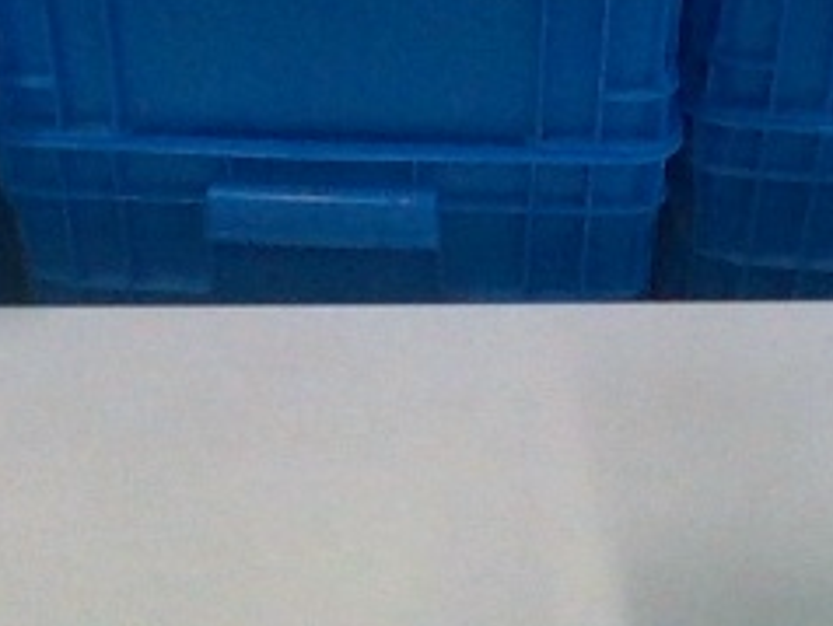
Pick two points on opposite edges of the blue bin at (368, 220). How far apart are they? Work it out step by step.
True size ≈ 29.4 cm
Edges: (17, 215), (654, 225)
Size in pixels = √((654 - 17)² + (225 - 215)²) = 637 px
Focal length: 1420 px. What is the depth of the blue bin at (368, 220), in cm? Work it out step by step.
Distance = focal length × true size / size in pixels = 1420 × 29.4 / 637 = 65.5 cm
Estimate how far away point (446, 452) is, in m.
0.52
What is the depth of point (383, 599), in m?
0.46
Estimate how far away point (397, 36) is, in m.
0.60
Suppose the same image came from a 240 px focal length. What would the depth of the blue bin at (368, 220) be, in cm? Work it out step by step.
Distance = focal length × true size / size in pixels = 240 × 29.4 / 637 = 11.1 cm
